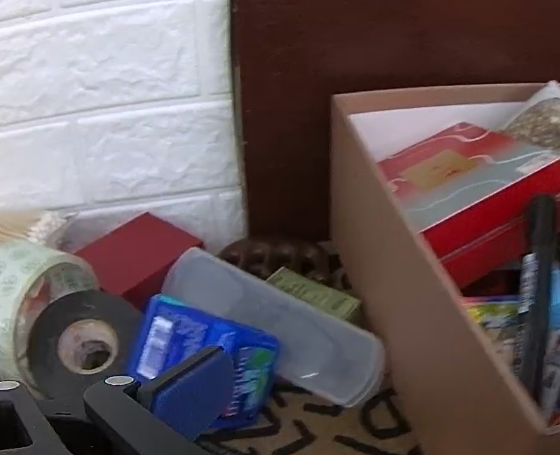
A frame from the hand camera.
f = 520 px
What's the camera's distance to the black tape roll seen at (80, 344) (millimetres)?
roughly 290mm
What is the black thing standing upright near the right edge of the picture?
It looks like a black marker pen.
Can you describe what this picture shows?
Assorted small household items, including tape rolls and small boxes, are piled against a white brick-patterned wall beside an open box holding more things, with part of a black gripper at the bottom left.
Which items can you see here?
There are two rolls of tape, a blue packet, a translucent plastic case, a few small boxes, and an open box with a red and silver box and a black marker in it.
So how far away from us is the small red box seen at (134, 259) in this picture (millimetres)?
roughly 361mm
